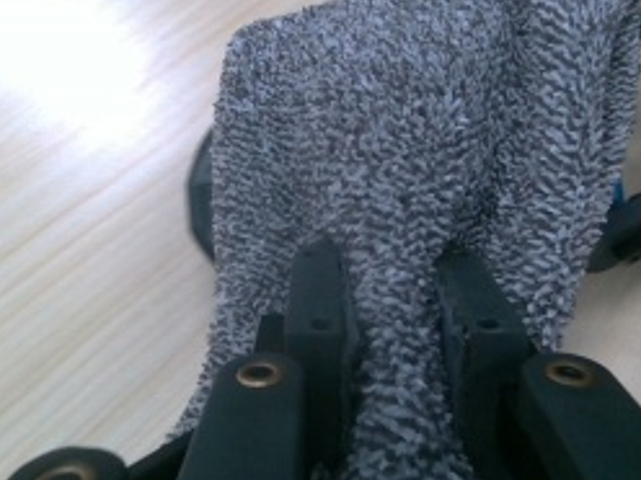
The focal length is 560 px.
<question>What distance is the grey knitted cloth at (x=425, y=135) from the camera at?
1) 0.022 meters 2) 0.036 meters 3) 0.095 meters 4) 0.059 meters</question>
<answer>3) 0.095 meters</answer>
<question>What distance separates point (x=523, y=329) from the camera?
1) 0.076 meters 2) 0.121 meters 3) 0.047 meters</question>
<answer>1) 0.076 meters</answer>
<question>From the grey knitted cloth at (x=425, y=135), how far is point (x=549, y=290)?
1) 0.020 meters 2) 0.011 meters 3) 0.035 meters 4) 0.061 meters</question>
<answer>3) 0.035 meters</answer>
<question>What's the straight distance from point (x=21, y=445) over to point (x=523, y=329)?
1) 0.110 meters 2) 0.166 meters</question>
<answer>2) 0.166 meters</answer>
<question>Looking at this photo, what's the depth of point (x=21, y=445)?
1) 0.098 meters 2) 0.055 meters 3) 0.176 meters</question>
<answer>3) 0.176 meters</answer>
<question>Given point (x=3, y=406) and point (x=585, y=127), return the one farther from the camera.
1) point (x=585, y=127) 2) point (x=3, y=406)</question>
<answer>2) point (x=3, y=406)</answer>
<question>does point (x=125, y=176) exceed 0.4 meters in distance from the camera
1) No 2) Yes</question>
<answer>1) No</answer>
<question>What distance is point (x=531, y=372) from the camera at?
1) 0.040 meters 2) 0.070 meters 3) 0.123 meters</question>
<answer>2) 0.070 meters</answer>
